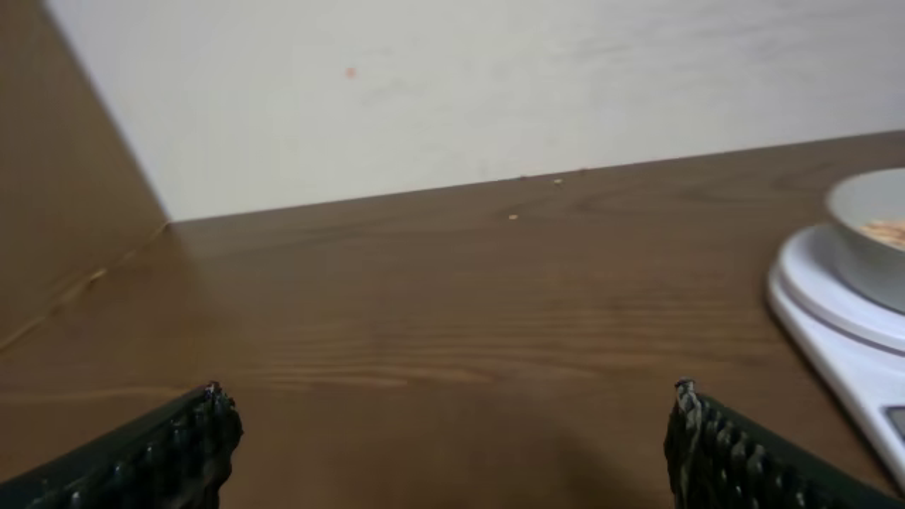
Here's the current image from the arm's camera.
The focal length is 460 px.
the bowl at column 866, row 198 ahead of fingertips along the gripper's pointing direction = 21.7 cm
forward reach from the gripper tips to the white scale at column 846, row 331 = 14.5 cm
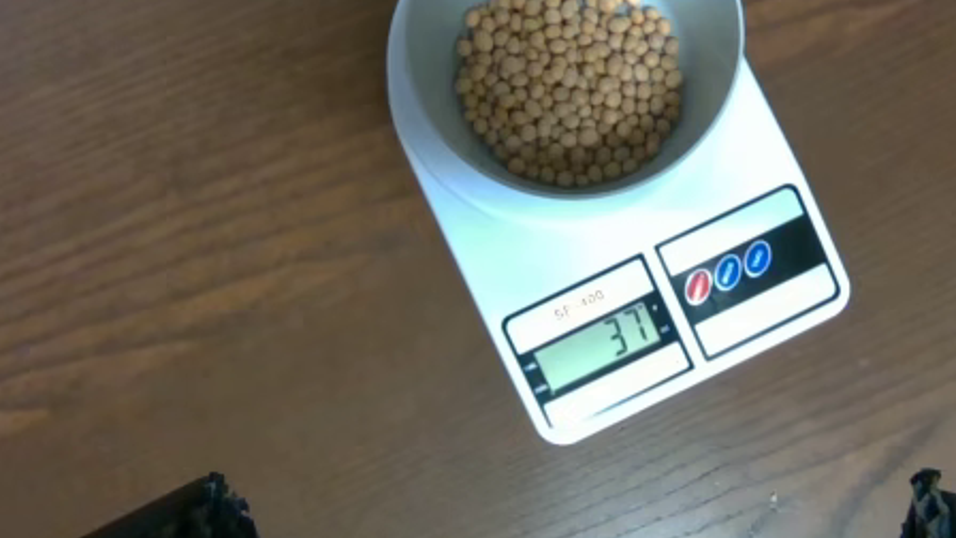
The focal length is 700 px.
the display ahead of fingertips along the gripper's pointing direction = 18.7 cm
forward reach from the gripper tips to the white scale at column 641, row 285 = 19.8 cm
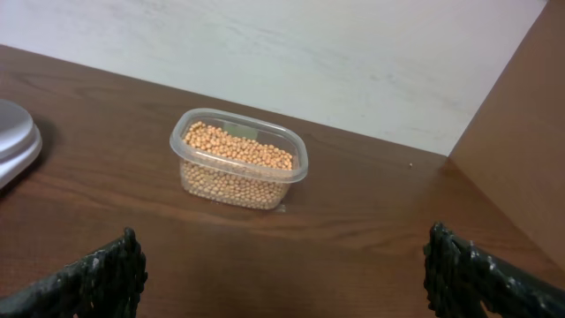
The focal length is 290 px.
the white scale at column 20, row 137 ahead of fingertips along the gripper's pointing direction = 19.8 cm
